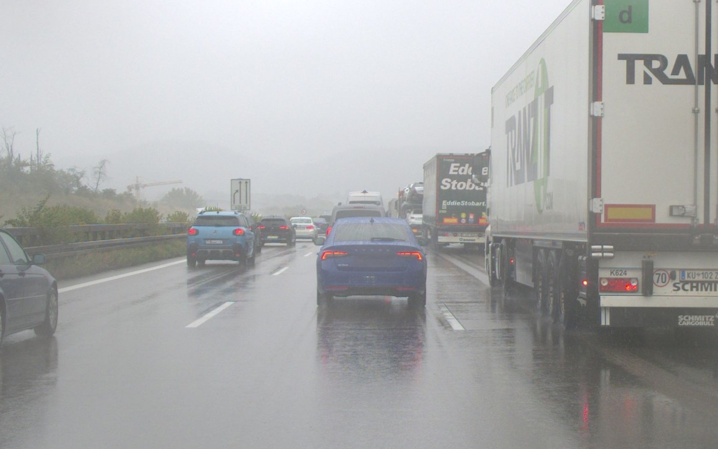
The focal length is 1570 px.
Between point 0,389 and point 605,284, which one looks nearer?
point 0,389

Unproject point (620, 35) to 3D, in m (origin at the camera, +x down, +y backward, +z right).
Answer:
(-2.02, -16.91, 2.82)

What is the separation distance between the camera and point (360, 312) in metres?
24.0

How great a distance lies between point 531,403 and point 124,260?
2617 centimetres

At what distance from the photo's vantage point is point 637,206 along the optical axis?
55.3 ft

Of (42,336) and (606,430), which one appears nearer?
(42,336)

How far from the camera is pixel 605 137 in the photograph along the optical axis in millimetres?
16897

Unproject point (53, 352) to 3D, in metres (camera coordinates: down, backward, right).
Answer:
(1.25, -15.54, -3.02)

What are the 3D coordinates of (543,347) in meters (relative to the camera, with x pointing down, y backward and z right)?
(1.32, -16.94, 1.99)

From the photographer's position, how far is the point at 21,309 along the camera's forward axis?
612 inches

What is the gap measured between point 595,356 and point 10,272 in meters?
6.25

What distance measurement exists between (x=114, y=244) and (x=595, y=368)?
24423 millimetres

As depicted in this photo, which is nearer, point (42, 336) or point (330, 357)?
point (42, 336)

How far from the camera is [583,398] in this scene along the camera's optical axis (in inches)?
665

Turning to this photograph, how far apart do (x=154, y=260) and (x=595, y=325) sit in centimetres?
3046

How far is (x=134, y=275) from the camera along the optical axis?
37.3 m

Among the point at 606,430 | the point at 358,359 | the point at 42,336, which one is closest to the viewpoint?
the point at 42,336

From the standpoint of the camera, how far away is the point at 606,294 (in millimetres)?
17000

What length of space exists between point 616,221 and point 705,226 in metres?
0.97

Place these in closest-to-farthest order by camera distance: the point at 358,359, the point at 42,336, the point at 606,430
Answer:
the point at 42,336, the point at 606,430, the point at 358,359

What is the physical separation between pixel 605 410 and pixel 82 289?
15759mm

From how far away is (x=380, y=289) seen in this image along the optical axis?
79.2ft

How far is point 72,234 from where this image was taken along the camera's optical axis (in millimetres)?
36124
